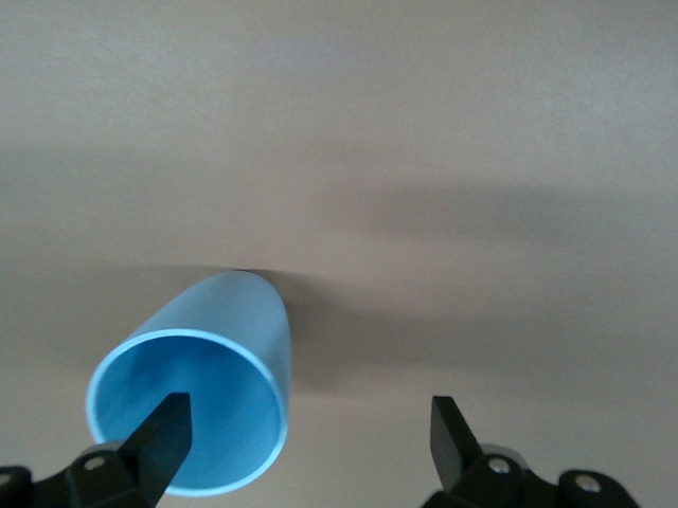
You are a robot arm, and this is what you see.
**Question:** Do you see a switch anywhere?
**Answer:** no

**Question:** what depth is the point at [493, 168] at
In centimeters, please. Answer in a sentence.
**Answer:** From where the picture was taken, the point at [493, 168] is about 23.2cm away.

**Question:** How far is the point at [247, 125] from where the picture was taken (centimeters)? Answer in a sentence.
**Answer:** Looking through the camera, the point at [247, 125] is about 22.5cm away.

